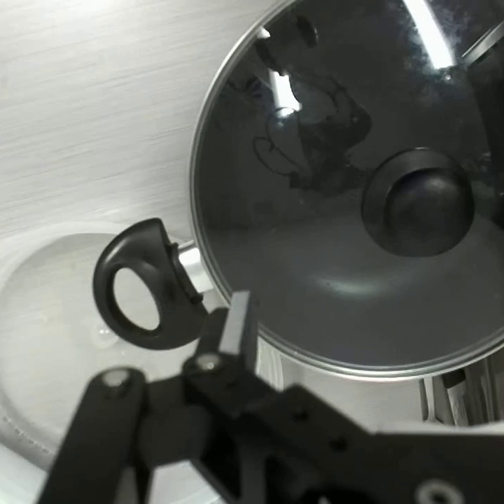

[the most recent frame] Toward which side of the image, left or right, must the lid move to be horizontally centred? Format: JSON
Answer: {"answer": "left"}
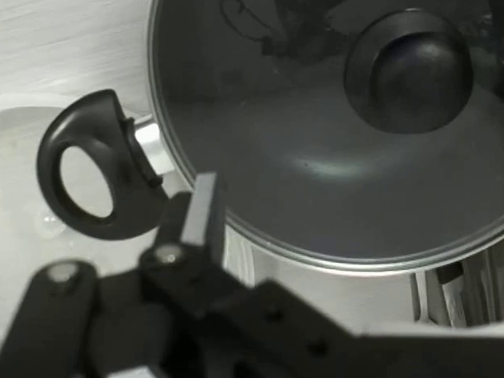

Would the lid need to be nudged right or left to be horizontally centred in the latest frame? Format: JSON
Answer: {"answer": "left"}
